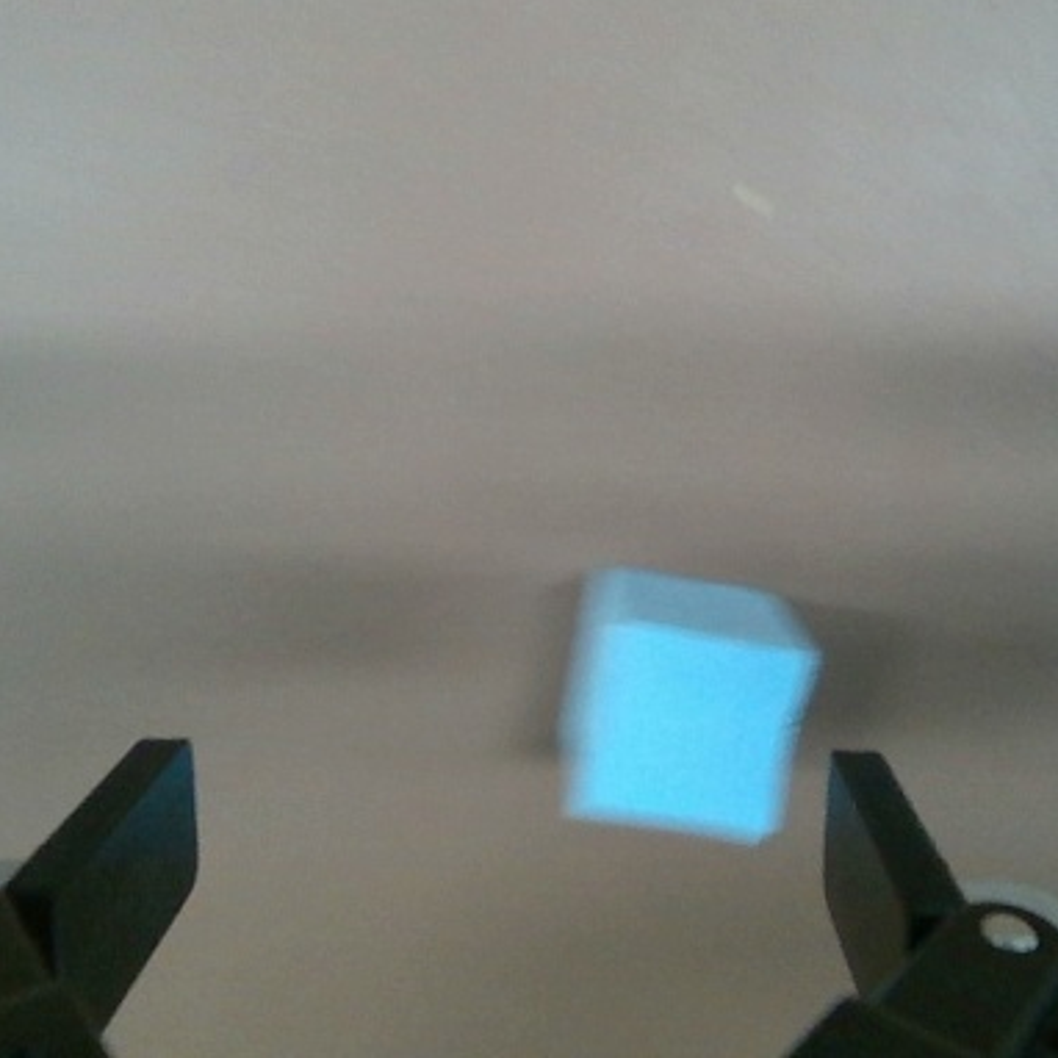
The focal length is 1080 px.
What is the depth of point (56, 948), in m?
0.113
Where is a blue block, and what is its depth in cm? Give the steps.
Position in the image: (688, 707)
Opposite edges: (664, 828), (709, 583)
Apparent span = sqrt((709 - 664)**2 + (828 - 583)**2) = 249 px
Physical span ~ 7.8 cm
Depth = focal length * physical span / apparent span = 1080 * 7.8 / 249 = 33.8 cm
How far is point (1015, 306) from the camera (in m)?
0.355
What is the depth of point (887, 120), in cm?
34.7
